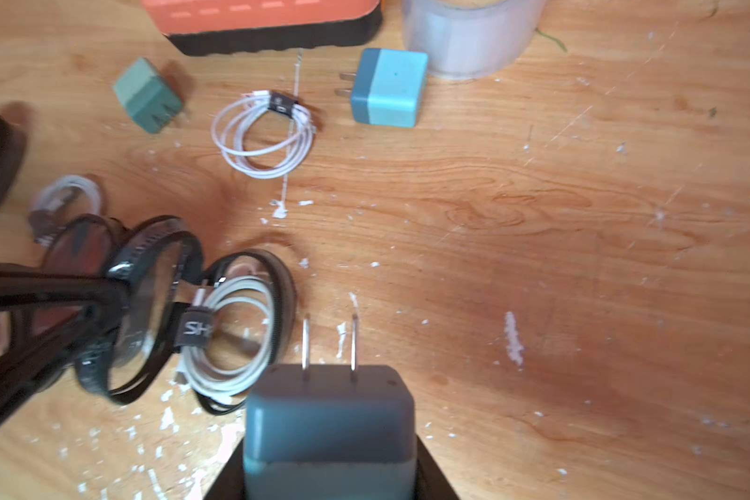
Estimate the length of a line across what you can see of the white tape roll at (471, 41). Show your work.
Physical size ≈ 8.5 cm
Edges: (404, 37), (531, 37)
Size in pixels = 531 - 404 = 127 px
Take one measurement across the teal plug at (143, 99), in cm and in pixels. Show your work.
Physical size ≈ 4.0 cm
Edges: (129, 114), (164, 81)
Size in pixels = √((164 - 129)² + (114 - 81)²) = 48 px
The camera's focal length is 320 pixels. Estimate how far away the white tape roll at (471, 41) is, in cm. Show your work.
Distance from the camera = focal length × physical size / size in pixels = 320 × 8.5 / 127 = 21.4 cm
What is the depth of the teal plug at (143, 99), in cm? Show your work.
Distance from the camera = focal length × physical size / size in pixels = 320 × 4.0 / 48 = 26.7 cm
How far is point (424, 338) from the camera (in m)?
0.199
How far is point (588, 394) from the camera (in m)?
0.173
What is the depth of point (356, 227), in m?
0.226
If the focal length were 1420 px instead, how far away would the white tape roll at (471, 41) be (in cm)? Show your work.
Distance from the camera = focal length × physical size / size in pixels = 1420 × 8.5 / 127 = 95.0 cm
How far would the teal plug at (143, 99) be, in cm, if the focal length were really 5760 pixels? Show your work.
Distance from the camera = focal length × physical size / size in pixels = 5760 × 4.0 / 48 = 480.0 cm
